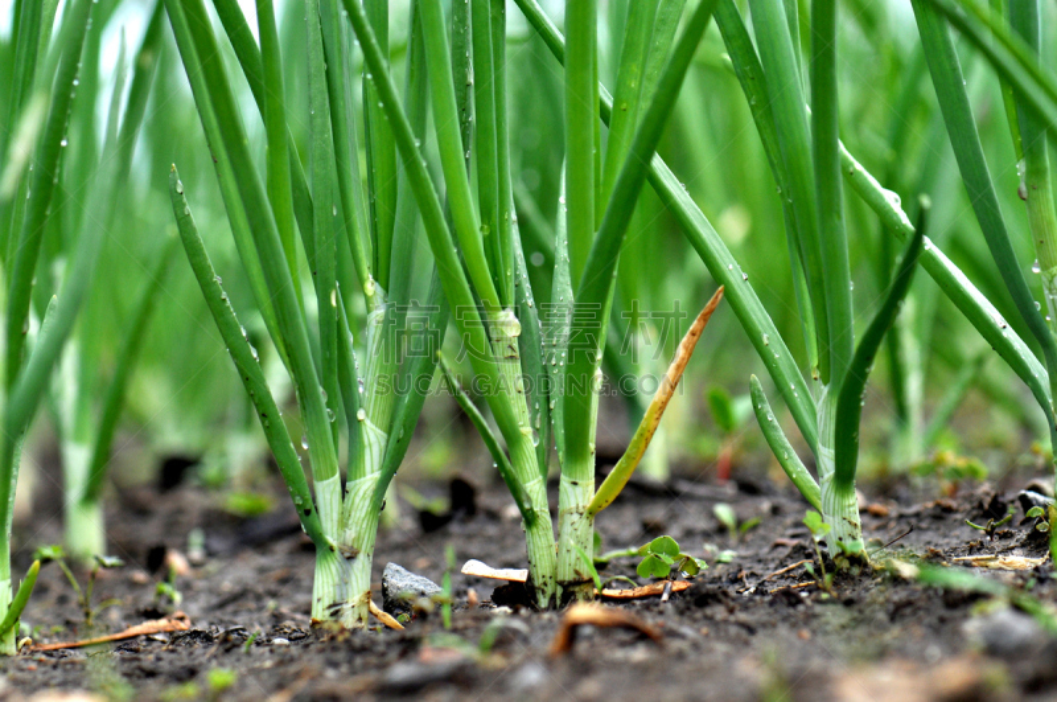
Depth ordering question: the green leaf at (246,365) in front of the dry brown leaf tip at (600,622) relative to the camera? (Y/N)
N
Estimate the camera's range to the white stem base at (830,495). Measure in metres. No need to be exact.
The camera is 0.25 metres from the white stem base at (830,495).
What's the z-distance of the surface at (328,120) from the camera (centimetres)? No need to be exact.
It's about 26 centimetres away.
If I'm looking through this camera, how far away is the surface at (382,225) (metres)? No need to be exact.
0.27 metres from the camera.
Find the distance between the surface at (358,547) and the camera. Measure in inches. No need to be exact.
Somewhere near 10 inches.
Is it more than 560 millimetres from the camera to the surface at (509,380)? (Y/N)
N
